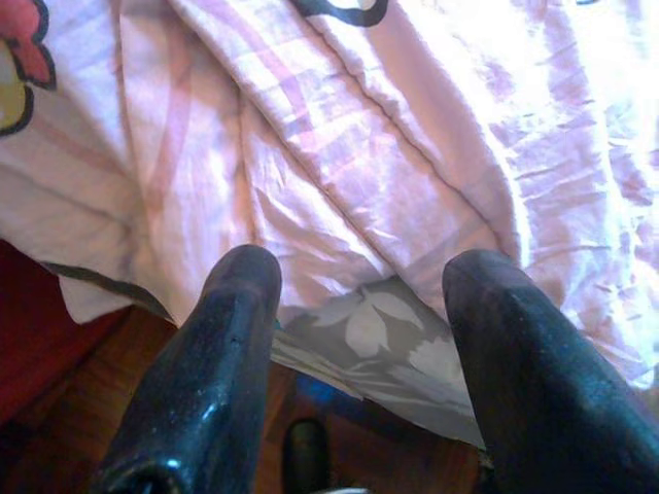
point (291,273) distance to camera: 20.9 cm.
greater camera distance (point (213,76), point (28,218)): Point (28,218).
closer to viewer point (385,286) vs point (516,289): Point (516,289).
camera range to point (219,93): 18.8 cm.
